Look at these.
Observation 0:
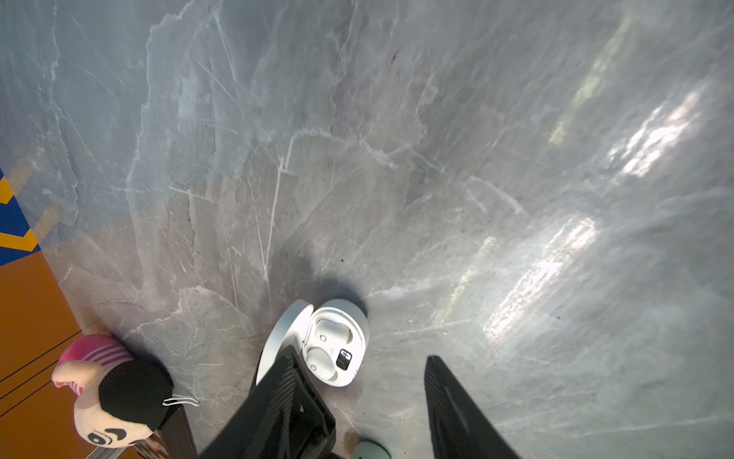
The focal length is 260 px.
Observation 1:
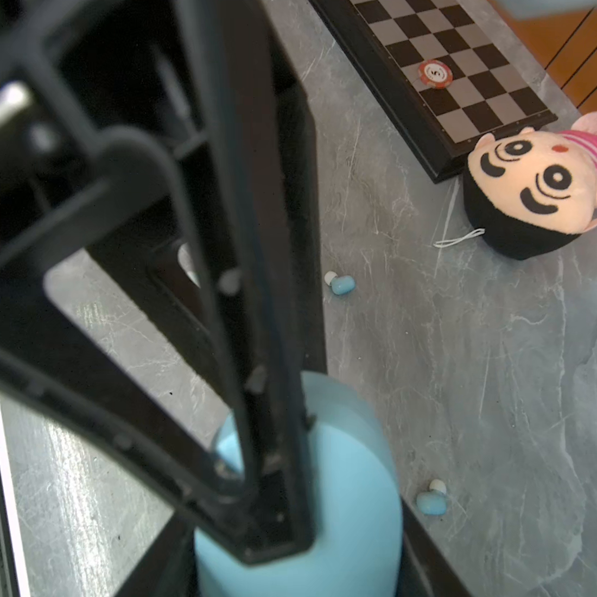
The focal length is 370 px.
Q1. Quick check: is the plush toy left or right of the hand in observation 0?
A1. left

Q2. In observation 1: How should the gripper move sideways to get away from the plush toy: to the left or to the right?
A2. left

